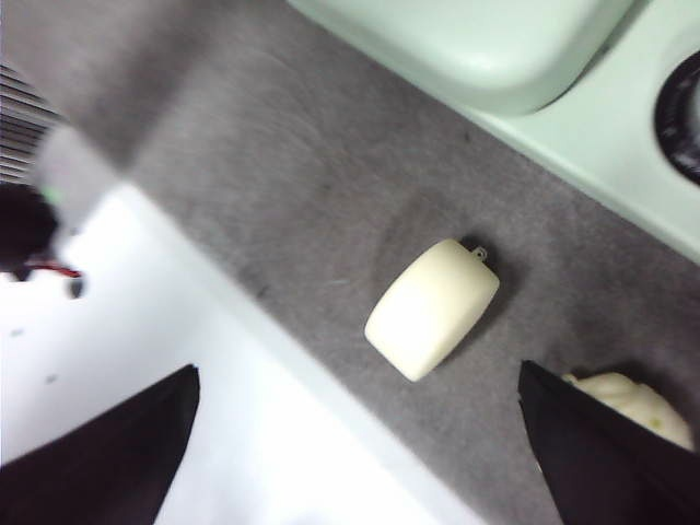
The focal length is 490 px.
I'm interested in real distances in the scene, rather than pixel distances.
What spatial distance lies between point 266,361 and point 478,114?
0.577ft

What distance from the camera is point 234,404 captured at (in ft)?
0.941

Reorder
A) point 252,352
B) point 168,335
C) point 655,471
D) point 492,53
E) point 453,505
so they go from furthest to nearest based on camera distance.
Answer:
point 168,335, point 252,352, point 453,505, point 492,53, point 655,471

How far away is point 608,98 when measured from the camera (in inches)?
6.67

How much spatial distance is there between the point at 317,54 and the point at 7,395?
33.4 centimetres

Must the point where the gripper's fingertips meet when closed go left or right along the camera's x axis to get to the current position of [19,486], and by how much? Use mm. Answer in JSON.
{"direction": "left", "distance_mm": 51}

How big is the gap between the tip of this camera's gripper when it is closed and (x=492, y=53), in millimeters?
109

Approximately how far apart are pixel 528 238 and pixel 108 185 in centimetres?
27.6

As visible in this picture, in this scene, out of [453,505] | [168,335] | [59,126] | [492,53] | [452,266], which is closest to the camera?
[492,53]

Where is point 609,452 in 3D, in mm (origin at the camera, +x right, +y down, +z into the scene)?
(43, 33, 84)

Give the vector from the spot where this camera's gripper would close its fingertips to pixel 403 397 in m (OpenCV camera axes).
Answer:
(0.021, 0.039, 0.124)

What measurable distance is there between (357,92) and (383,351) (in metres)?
0.142

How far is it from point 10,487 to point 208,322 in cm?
22.9

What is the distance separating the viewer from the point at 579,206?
0.221 metres

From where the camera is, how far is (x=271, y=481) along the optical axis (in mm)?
274

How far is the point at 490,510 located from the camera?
0.747ft

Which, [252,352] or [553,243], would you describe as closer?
[553,243]

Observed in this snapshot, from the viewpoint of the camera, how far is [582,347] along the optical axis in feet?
0.712

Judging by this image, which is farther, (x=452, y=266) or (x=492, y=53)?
(x=452, y=266)

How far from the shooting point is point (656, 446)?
0.081 meters

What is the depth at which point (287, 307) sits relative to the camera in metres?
0.277

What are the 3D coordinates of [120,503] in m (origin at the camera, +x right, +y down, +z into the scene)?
(-0.043, 0.044, 0.090)

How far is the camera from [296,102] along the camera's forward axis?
0.284 metres

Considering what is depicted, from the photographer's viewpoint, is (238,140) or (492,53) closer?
(492,53)

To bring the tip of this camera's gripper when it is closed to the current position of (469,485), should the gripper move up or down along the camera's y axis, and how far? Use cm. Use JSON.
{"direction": "down", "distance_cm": 7.5}

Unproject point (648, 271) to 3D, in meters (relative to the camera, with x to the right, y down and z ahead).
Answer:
(0.122, 0.005, 0.209)

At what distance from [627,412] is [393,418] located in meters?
0.106
